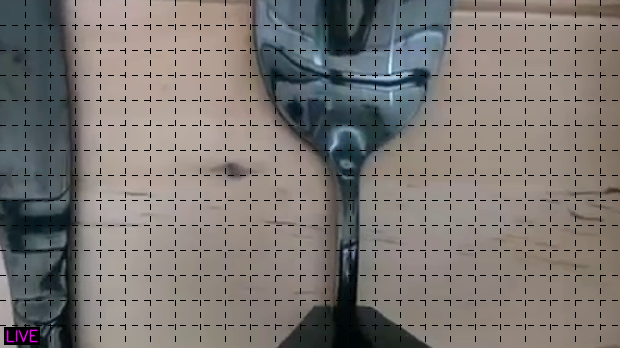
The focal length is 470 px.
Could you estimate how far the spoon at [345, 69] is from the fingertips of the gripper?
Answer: 5.7 centimetres
